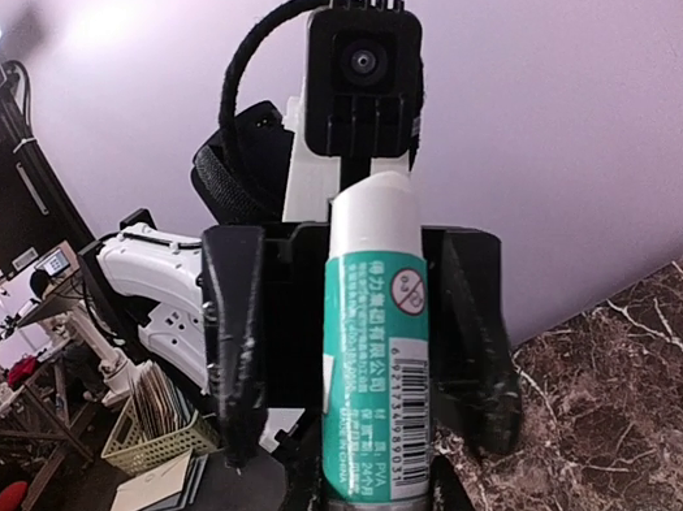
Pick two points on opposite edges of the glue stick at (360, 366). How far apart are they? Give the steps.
Physical size ≈ 2.1 cm
Edge pixels: (324, 366), (427, 366)
Size in pixels = 427 - 324 = 103 px
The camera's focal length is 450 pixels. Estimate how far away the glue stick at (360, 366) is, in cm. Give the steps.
Depth = focal length × physical size / size in pixels = 450 × 2.1 / 103 = 9.2 cm
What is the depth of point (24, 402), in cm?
241.0
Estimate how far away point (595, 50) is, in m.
0.494
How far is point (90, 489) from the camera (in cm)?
214.0
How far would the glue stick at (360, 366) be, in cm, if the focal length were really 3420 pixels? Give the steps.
Depth = focal length × physical size / size in pixels = 3420 × 2.1 / 103 = 69.7 cm
